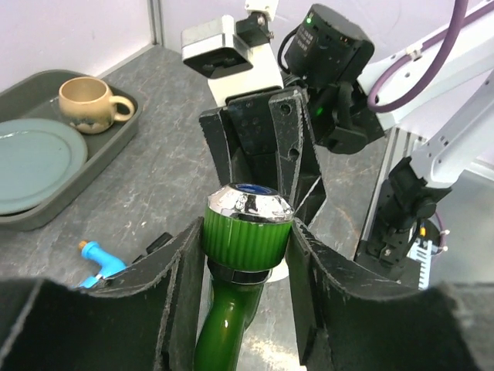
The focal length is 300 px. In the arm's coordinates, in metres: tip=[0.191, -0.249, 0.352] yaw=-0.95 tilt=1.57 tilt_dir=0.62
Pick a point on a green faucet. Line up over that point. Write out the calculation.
Green faucet: pixel (248, 218)
Where the gripper would land: (248, 224)
Offset right in the picture ≈ -0.003 m
Offset up in the picture ≈ -0.014 m
Picture right, in the arm's axes = (cos(yaw), sin(yaw)) = (cos(-0.95), sin(-0.95)) = (0.582, -0.813)
Picture up, in the arm's axes = (-sin(yaw), cos(yaw)) = (0.813, 0.582)
Move = offset right × picture right + offset up × picture up = -0.003 × (0.582, -0.813) + (-0.014) × (0.813, 0.582) = (-0.013, -0.006) m
New position = tip + move = (0.191, -0.249) + (-0.013, -0.006) = (0.178, -0.255) m
Length of the move = √((-0.013)² + (-0.006)²) = 0.014 m
Lined up to begin with (within 0.02 m)? 0.014 < 0.02, so yes
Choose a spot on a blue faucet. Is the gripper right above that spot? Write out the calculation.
Blue faucet: pixel (110, 263)
Where the gripper would land: (248, 224)
Offset right in the picture ≈ -0.172 m
Offset up in the picture ≈ 0.114 m, ignoring height (the point only appears below the landing spot because of the viewpoint)
Picture right, in the arm's axes = (cos(yaw), sin(yaw)) = (cos(-0.95), sin(-0.95)) = (0.582, -0.813)
Picture up, in the arm's axes = (-sin(yaw), cos(yaw)) = (0.813, 0.582)
Move = offset right × picture right + offset up × picture up = -0.172 × (0.582, -0.813) + 0.114 × (0.813, 0.582) = (-0.007, 0.206) m
New position = tip + move = (0.191, -0.249) + (-0.007, 0.206) = (0.184, -0.043) m
Length of the move = √((-0.007)² + 0.206²) = 0.206 m
Lined up (within 0.02 m)? 0.206 ≥ 0.02, so no
